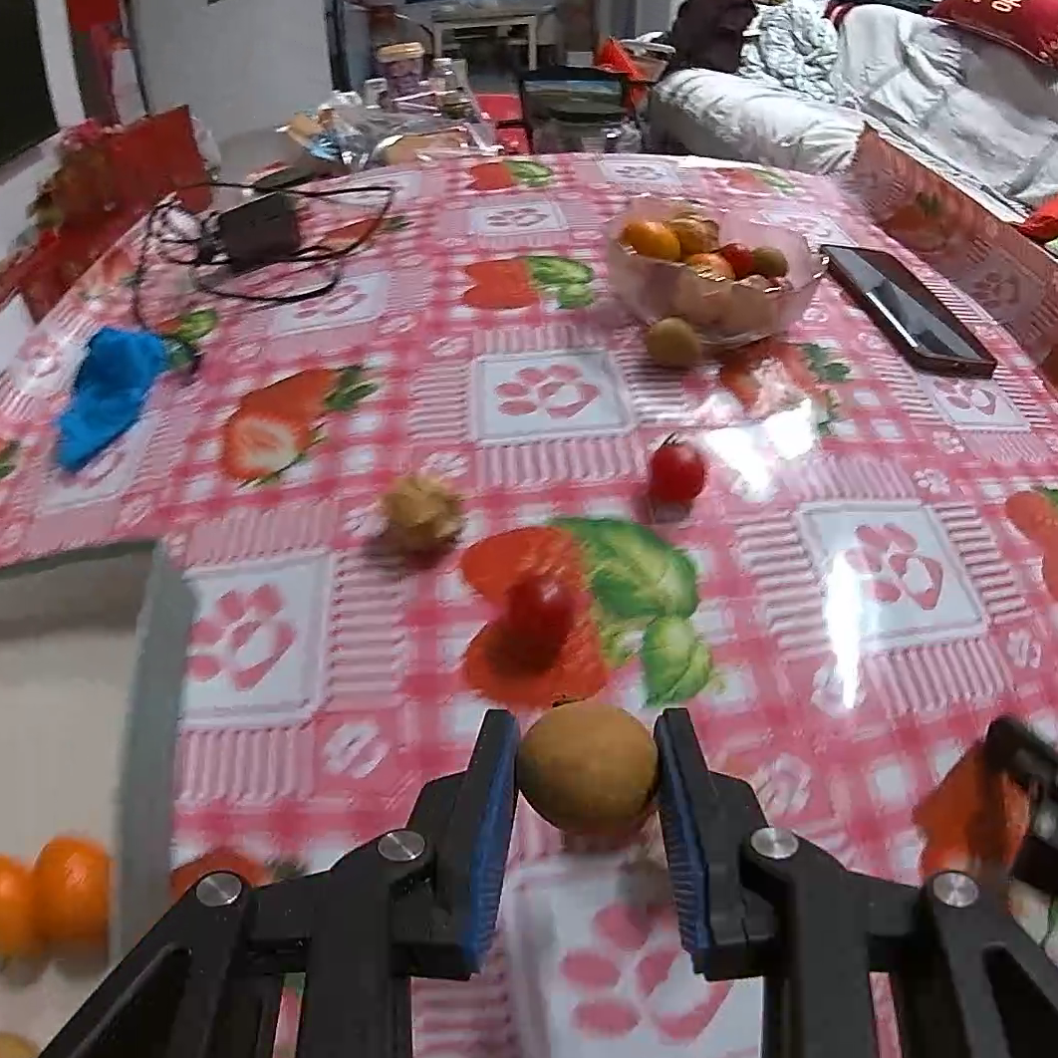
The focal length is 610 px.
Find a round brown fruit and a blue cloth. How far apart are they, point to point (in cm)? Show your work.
Round brown fruit: pixel (585, 765), depth ≈ 9.6 cm
Blue cloth: pixel (120, 370), depth ≈ 27.2 cm
Gap across the image ≈ 31.5 cm
Depth gap = 27.2 − 9.6 = 17.6 cm
Straight-line distance = √(gap across the image² + depth gap²) = √(31.5² + 17.6²) = 36.1 cm
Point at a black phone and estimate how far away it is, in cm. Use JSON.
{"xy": [878, 279], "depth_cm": 37.3}
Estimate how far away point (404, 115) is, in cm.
72.3
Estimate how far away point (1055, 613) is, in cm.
21.3
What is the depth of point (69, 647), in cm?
18.4
